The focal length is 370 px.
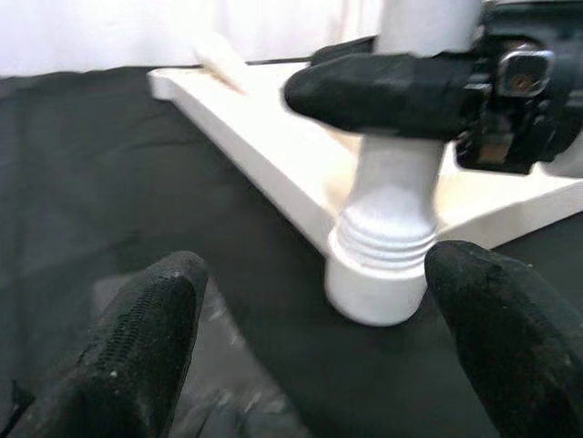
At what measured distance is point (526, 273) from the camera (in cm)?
7.3

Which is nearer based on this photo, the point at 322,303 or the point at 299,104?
the point at 299,104

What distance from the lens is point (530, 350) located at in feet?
0.206

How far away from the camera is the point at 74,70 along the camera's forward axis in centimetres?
57.7

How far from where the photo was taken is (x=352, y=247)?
0.185 m

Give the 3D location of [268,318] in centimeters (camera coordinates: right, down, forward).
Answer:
(-1.5, 5.5, 20.7)

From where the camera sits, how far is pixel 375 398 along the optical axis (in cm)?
17.2

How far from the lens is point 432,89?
0.371 feet

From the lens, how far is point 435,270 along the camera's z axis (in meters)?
0.096

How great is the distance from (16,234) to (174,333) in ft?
0.800

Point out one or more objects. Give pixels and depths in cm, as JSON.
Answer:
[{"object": "ribbed round corner socket", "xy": [387, 242], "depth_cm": 17.2}]

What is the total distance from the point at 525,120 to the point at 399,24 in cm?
5.3

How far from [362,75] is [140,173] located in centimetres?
27.7

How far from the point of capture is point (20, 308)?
0.202m

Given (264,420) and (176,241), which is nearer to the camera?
(264,420)

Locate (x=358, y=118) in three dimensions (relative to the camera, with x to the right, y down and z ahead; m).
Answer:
(0.022, -0.034, 0.124)

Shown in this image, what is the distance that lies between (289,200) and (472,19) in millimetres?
165

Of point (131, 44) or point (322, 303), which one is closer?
point (322, 303)
